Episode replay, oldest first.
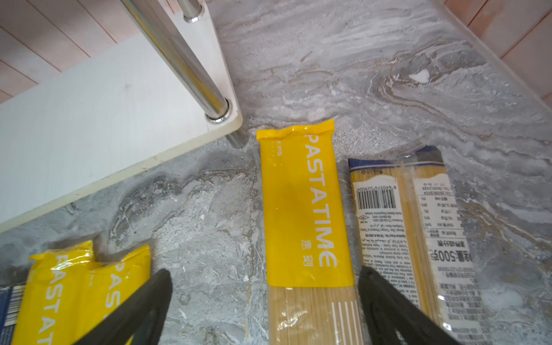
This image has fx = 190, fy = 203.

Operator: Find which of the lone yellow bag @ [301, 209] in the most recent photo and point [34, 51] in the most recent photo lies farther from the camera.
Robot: point [34, 51] in the most recent photo
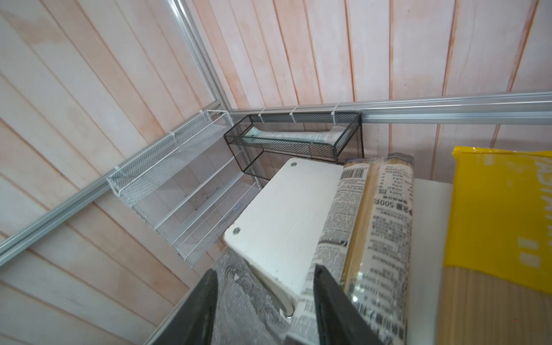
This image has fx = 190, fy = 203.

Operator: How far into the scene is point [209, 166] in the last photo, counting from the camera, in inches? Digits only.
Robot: 27.4
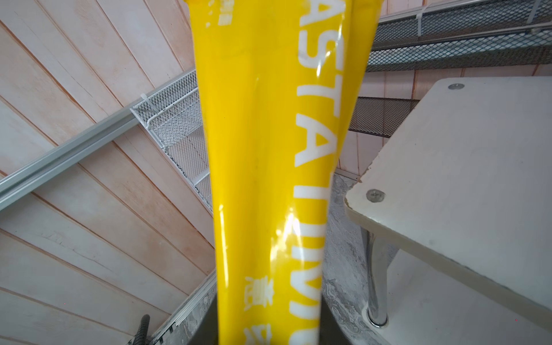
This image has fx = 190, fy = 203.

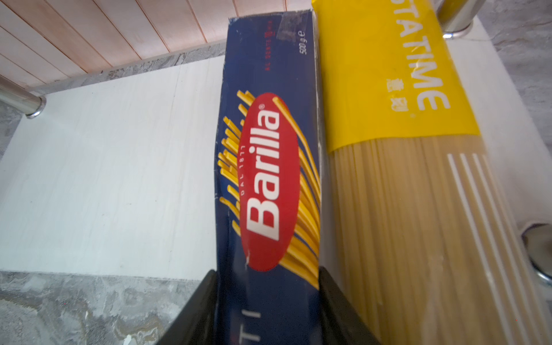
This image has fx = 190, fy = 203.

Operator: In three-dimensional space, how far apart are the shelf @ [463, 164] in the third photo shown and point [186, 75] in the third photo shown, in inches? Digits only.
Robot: 16.2
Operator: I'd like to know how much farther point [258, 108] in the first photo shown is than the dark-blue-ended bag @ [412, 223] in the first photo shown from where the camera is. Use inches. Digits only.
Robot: 4.0
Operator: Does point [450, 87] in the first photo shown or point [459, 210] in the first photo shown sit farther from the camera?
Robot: point [450, 87] in the first photo shown
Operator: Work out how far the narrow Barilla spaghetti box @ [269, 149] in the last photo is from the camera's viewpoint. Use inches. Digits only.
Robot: 3.6
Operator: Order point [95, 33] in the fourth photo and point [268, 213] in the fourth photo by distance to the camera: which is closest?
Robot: point [268, 213] in the fourth photo
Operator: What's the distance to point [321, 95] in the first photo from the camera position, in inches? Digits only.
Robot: 10.2
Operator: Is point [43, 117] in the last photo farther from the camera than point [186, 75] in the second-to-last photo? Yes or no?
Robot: no
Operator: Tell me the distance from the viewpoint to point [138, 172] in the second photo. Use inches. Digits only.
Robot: 19.8
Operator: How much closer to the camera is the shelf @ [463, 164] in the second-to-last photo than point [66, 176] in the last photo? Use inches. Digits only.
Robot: 2.3
